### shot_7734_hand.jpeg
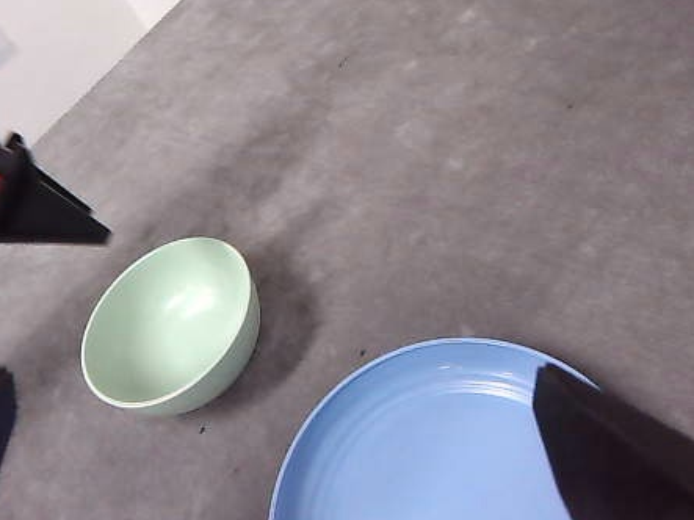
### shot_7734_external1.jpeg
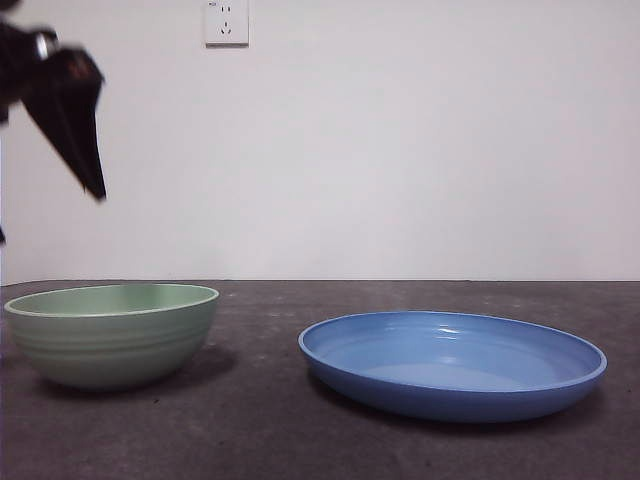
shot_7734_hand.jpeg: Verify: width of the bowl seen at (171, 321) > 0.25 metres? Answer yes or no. no
